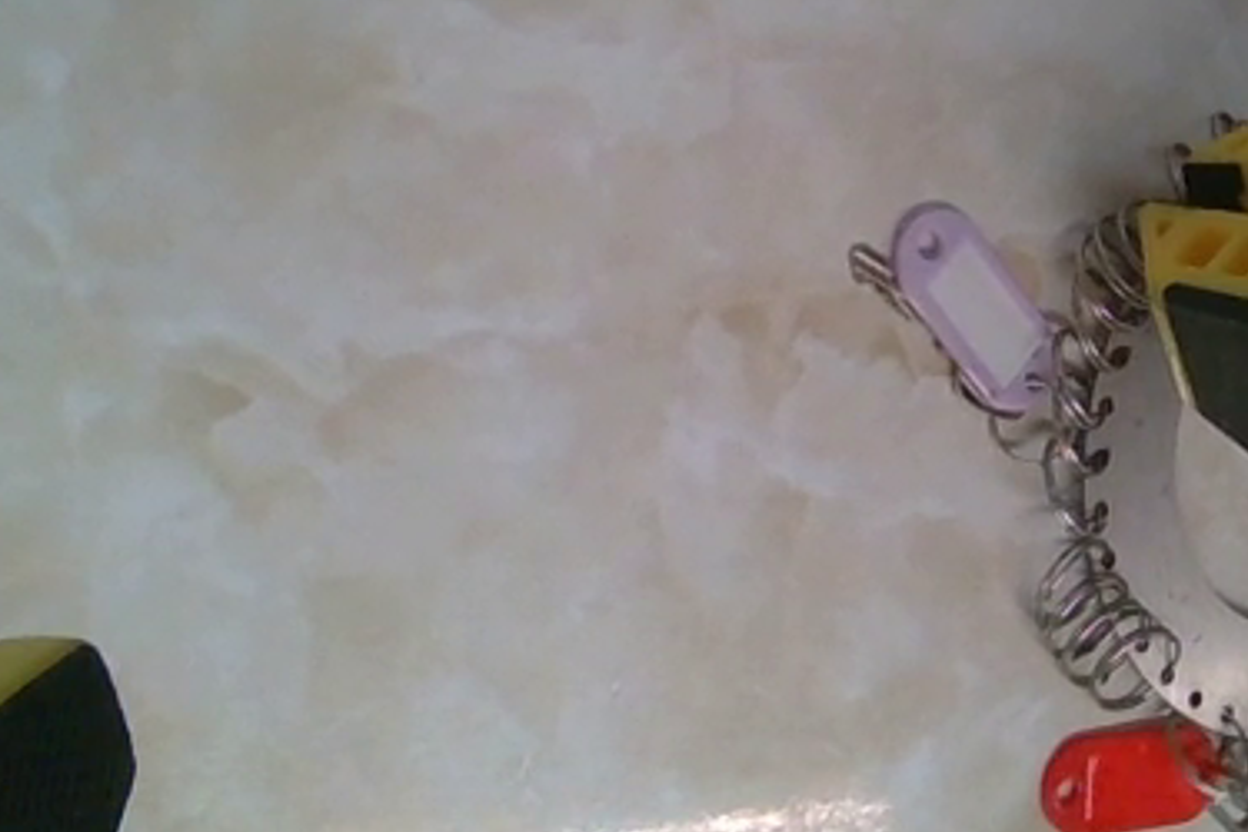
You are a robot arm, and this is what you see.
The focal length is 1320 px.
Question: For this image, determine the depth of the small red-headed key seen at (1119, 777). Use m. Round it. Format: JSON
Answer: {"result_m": 0.29}

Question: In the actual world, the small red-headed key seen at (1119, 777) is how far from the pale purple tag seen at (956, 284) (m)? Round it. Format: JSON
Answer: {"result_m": 0.12}

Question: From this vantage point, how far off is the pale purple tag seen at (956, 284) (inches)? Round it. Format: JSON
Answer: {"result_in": 11}

